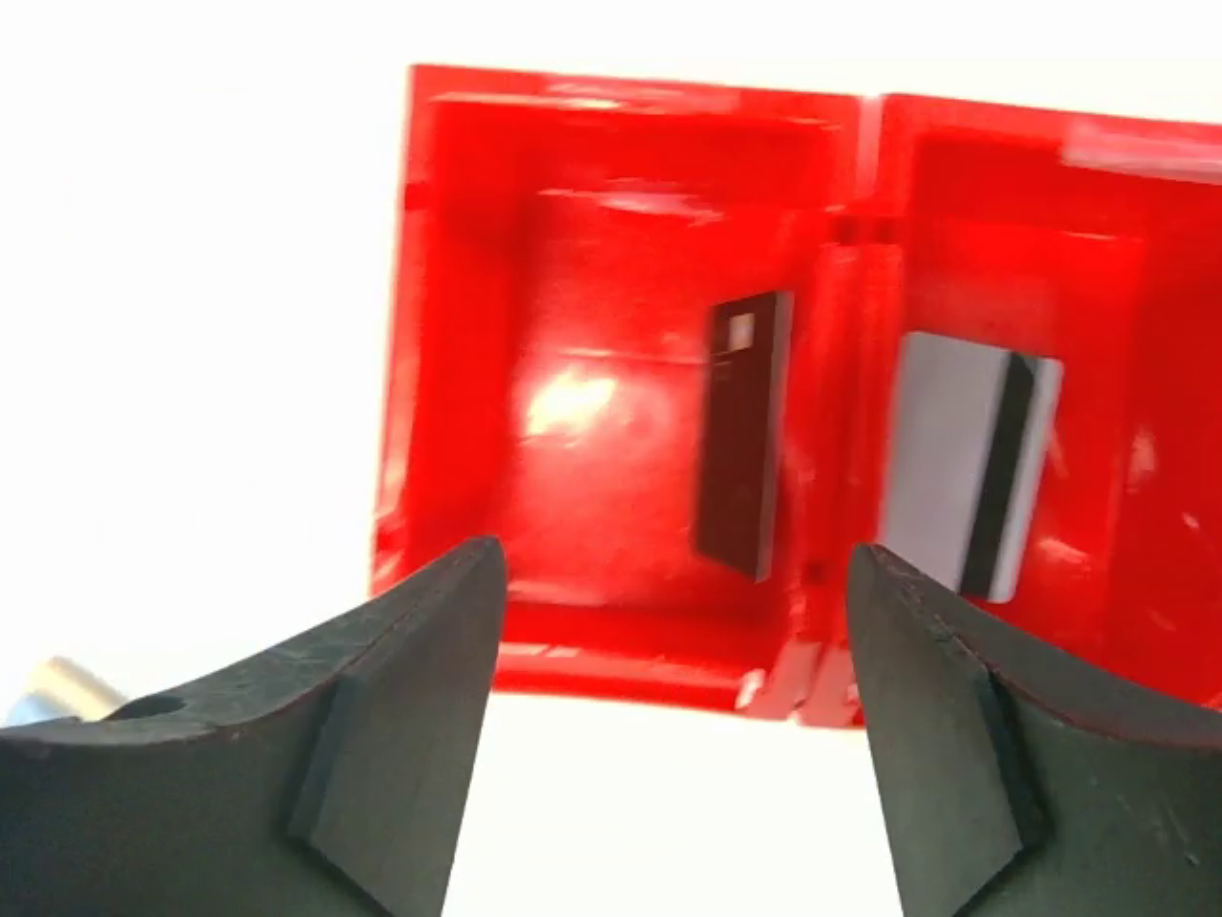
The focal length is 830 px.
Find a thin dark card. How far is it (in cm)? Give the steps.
Pixel: (745, 438)
Edge pixels: (730, 568), (751, 296)
Apparent span = sqrt((751 - 730)^2 + (568 - 296)^2) = 273 px
True span: about 8.6 cm
Distance from the camera = focal length * true span / apparent span = 830 * 8.6 / 273 = 26.1 cm
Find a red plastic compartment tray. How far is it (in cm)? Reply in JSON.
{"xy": [629, 88], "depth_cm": 21.1}
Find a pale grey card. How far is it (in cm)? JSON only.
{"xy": [957, 465], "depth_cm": 28.9}
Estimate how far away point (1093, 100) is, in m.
0.287
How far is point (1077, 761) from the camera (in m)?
0.063
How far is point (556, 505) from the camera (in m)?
0.294
